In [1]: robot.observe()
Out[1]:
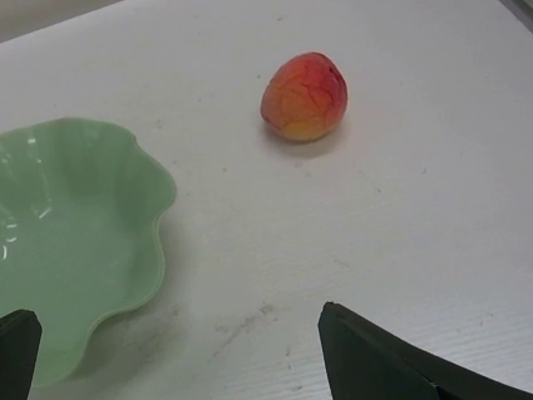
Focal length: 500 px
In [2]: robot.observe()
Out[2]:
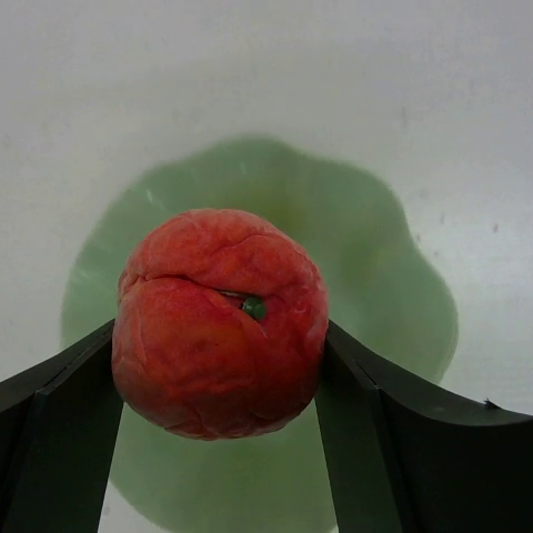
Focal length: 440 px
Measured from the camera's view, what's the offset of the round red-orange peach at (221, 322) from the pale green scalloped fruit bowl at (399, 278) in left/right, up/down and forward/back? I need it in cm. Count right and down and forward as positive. [-9.0, +0.8, -12.6]
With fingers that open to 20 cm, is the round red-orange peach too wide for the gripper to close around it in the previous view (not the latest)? no
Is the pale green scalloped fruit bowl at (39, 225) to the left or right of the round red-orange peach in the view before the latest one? left
